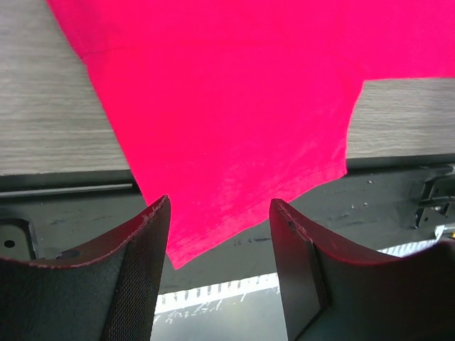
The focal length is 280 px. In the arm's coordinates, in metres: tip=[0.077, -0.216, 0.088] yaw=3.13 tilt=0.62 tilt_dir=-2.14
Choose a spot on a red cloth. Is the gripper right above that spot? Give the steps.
Red cloth: at (228, 96)
Going straight down, the gripper lands at: (186, 161)
Gap right in the image ≈ 0.033 m
Gap up in the image ≈ 0.049 m
Image right, in the arm's axes = (cos(yaw), sin(yaw)) = (cos(3.13), sin(3.13)) = (-1.000, 0.012)
Image up, in the arm's axes = (-sin(yaw), cos(yaw)) = (-0.012, -1.000)
Move = gap right · image right + gap up · image up = 0.033 · (-1.000, 0.012) + 0.049 · (-0.012, -1.000) = (-0.034, -0.049) m
Goal = tip + move = (0.077, -0.216) + (-0.034, -0.049) = (0.043, -0.265) m
Length of the move = √((-0.034)² + (-0.049)²) = 0.060 m
Lined up (within 0.02 m)? 0.060 ≥ 0.02, so no
